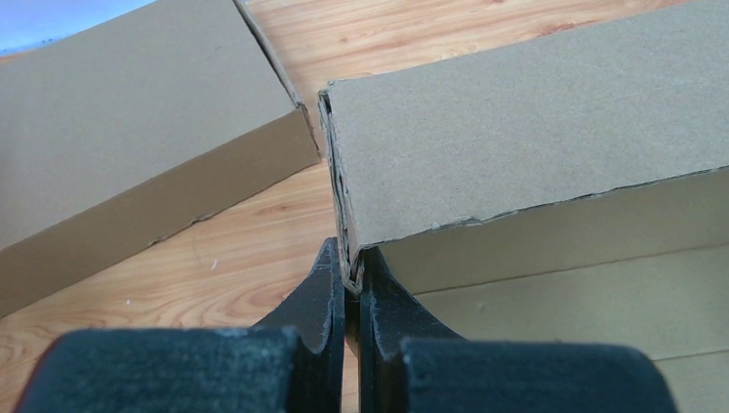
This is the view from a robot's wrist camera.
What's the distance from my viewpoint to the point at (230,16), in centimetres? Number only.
33.1
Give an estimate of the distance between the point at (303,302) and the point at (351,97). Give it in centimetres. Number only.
7.5
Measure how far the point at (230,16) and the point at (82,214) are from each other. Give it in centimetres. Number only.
18.6
